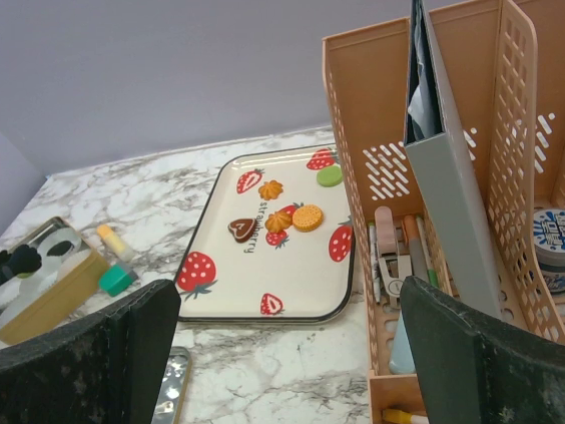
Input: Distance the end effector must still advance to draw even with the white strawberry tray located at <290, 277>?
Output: 9 inches along the approach axis.
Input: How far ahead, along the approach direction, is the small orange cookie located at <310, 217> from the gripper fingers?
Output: Roughly 13 inches.
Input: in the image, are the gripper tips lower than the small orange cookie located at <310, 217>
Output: Yes.
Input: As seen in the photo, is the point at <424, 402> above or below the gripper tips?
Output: In the photo, the point at <424, 402> is below the gripper tips.
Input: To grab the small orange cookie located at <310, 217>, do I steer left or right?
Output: Right.
